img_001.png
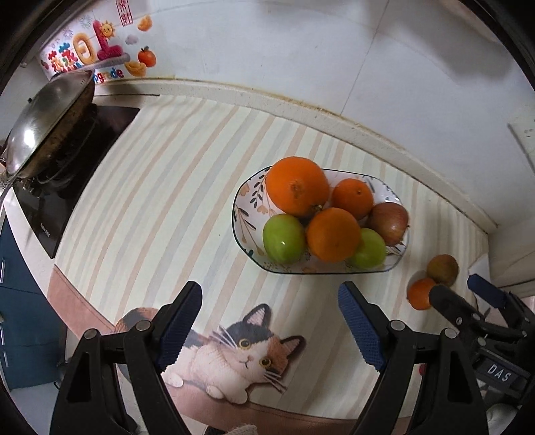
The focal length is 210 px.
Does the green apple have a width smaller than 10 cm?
Yes.
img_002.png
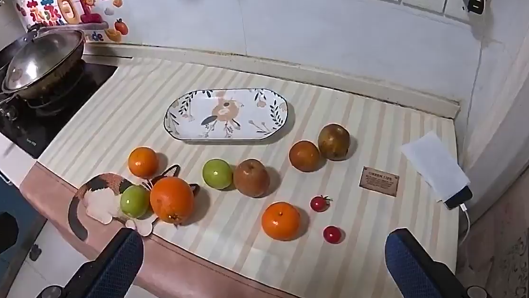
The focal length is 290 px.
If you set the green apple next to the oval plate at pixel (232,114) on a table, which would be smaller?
The green apple.
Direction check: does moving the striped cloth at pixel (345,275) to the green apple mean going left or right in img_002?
Left.
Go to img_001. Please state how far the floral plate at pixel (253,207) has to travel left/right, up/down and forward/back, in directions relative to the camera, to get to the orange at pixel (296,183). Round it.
5 cm right, then 2 cm up, then 6 cm back.
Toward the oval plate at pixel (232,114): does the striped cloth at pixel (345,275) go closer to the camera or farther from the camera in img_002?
Farther.
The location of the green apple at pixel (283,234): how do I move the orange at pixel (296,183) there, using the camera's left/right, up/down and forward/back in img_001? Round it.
2 cm left, then 6 cm down, then 0 cm forward.
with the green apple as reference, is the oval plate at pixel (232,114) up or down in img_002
Up.
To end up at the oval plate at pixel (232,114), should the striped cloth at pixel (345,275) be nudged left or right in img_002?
Left.
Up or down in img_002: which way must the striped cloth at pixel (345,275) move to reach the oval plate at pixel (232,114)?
Up.
